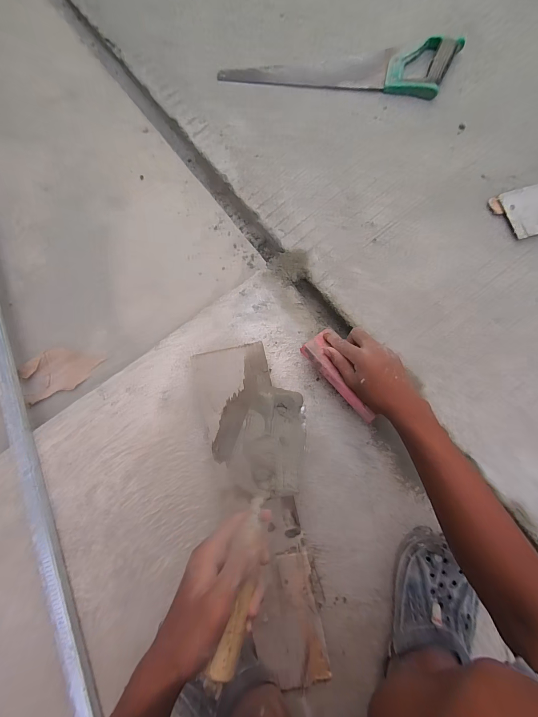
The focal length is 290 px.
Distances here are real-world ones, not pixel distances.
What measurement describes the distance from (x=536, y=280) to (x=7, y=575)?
0.982 meters

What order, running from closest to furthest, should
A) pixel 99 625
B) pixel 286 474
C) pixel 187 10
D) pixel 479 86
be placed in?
1. pixel 286 474
2. pixel 99 625
3. pixel 479 86
4. pixel 187 10

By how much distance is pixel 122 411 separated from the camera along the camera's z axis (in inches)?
19.54

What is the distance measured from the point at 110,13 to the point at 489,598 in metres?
1.232

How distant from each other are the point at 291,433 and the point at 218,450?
0.135 m

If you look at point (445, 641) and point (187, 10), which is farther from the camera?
point (187, 10)

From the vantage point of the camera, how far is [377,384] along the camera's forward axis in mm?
395

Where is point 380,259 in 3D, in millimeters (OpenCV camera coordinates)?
(200, -178, 526)

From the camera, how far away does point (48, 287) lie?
0.559 meters

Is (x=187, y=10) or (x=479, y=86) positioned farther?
(x=187, y=10)

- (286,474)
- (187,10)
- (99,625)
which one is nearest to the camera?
(286,474)

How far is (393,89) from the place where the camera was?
0.561 m

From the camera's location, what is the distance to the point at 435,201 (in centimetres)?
52.7

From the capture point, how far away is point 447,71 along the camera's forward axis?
0.556 m

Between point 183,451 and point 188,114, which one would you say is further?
point 188,114

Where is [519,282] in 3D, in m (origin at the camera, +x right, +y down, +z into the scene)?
(0.425, -0.129, 0.498)

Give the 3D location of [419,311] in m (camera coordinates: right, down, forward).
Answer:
(0.260, -0.081, 0.507)

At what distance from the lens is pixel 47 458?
0.480m

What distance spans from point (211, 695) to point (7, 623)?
0.334m

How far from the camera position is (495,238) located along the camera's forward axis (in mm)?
513

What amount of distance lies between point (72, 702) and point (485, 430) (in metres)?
0.727

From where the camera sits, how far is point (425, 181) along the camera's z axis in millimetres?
537

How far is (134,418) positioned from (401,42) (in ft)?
2.845
